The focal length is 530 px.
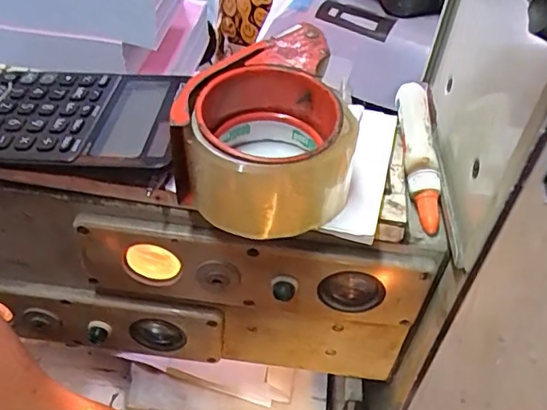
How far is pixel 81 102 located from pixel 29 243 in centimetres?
10.8

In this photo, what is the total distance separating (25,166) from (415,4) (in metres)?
0.77

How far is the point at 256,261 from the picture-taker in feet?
1.12

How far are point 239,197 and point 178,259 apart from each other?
0.10 m

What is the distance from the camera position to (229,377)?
51.9 cm

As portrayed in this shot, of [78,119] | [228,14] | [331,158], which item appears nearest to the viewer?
[331,158]

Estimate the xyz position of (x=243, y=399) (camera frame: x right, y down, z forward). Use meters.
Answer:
(-0.029, 0.188, 0.511)

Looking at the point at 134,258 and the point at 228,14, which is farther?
the point at 228,14

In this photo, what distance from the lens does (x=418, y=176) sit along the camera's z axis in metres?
0.35

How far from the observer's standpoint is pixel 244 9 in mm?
1199

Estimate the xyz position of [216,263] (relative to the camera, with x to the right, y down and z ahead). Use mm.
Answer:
(-38, 38, 346)

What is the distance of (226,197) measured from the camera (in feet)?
0.92

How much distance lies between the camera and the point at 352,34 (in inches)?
36.11

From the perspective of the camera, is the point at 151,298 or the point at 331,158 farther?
the point at 151,298

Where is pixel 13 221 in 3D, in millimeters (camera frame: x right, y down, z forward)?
(-177, 11, 358)

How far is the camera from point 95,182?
12.85 inches

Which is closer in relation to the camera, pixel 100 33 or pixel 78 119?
pixel 78 119

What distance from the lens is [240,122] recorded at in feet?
1.08

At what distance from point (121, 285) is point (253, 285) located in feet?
0.32

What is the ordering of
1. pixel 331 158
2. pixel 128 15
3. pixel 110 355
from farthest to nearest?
pixel 110 355 → pixel 128 15 → pixel 331 158

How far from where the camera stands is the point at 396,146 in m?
0.37

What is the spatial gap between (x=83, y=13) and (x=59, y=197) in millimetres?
236

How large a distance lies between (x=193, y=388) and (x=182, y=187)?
288 millimetres
